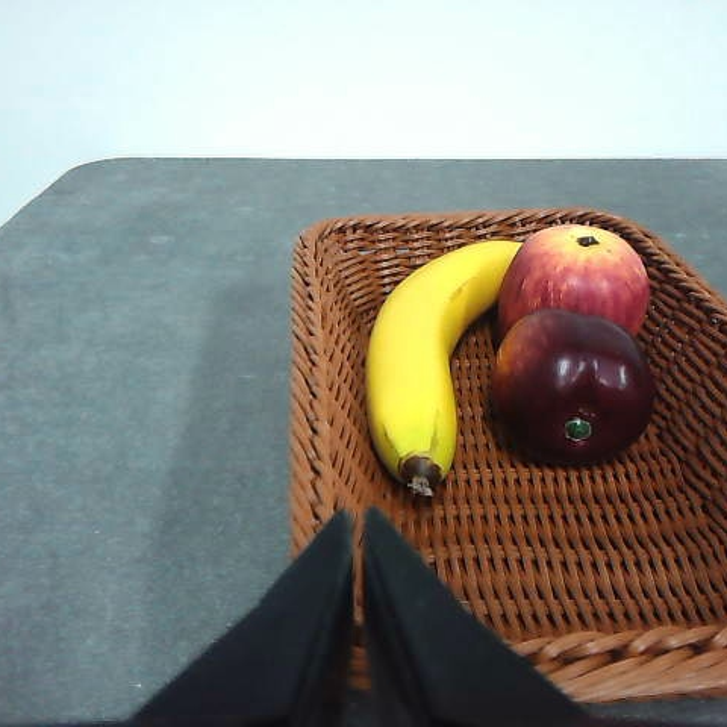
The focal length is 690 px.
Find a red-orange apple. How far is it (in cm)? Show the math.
Location: (574, 277)
Edges: (503, 279), (647, 279)
Span in the image = 647 - 503 = 144 px
Physical span ~ 6.6 cm
Distance from the camera = focal length * physical span / span in the image = 690 * 6.6 / 144 = 31.6 cm
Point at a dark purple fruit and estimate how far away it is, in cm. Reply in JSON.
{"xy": [570, 383], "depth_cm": 27.0}
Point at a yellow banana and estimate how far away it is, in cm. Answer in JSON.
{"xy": [420, 365], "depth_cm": 29.3}
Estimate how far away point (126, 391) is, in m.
0.36
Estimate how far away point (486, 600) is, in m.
0.24
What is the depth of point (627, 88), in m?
0.67
